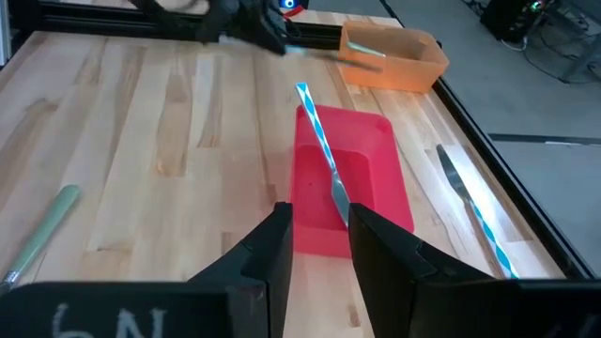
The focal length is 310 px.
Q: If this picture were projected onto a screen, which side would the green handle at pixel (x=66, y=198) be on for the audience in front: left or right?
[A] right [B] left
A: [B] left
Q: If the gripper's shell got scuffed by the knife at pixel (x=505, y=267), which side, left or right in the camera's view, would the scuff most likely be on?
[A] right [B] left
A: [A] right
